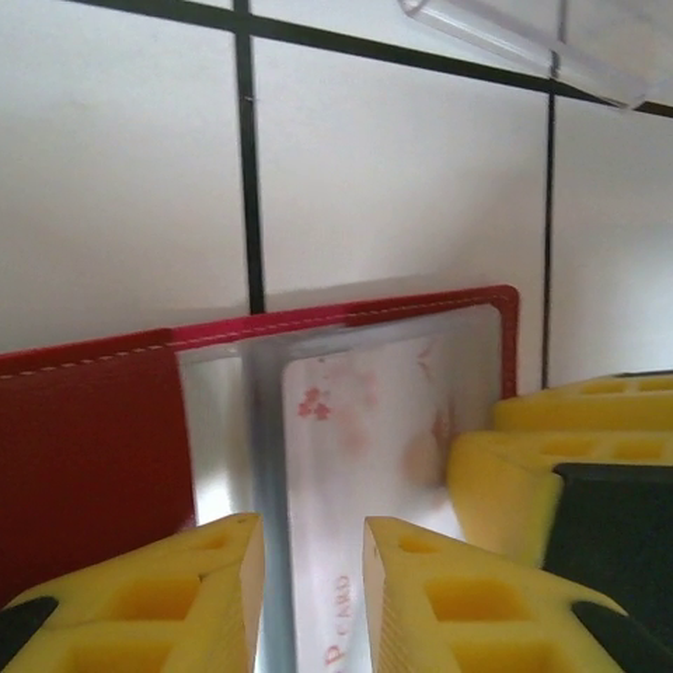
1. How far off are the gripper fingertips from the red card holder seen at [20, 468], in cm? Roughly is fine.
5 cm
